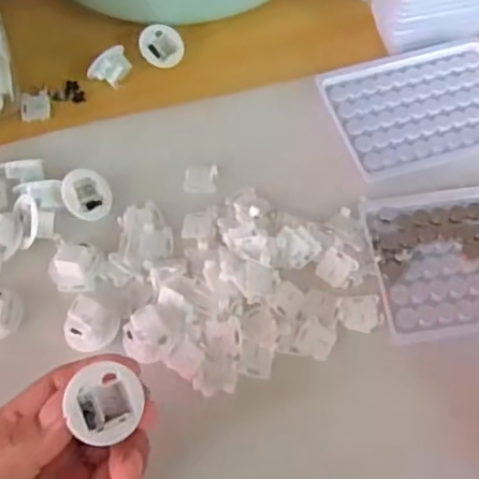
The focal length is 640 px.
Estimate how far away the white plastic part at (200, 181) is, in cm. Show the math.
Edge pixels: (183, 179), (217, 179)
True span ≈ 2.2 cm
Span in the image = 217 - 183 = 34 px
Depth = focal length · true span / span in the image = 640 · 2.2 / 34 = 41.4 cm
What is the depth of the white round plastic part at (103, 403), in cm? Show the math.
Edge pixels: (103, 360), (103, 447)
True span ≈ 3.7 cm
Span in the image = 447 - 360 = 87 px
Depth = focal length · true span / span in the image = 640 · 3.7 / 87 = 27.2 cm
